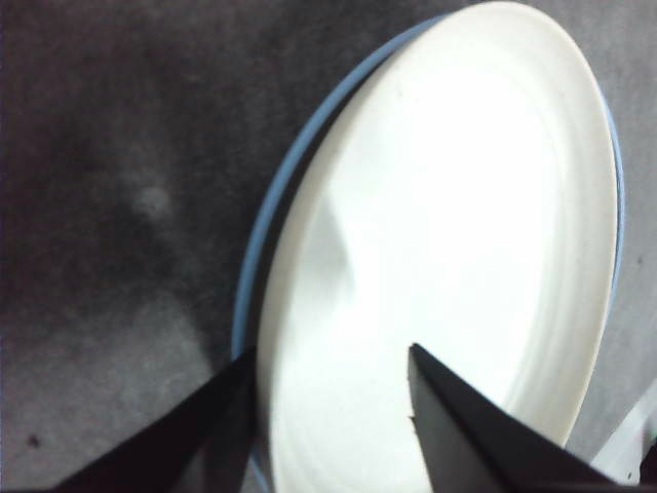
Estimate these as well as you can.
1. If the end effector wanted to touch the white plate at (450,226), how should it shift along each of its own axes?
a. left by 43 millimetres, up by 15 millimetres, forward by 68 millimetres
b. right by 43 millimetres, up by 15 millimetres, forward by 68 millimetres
b
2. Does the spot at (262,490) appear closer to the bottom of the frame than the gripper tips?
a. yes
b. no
a
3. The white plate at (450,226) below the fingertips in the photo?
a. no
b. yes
a
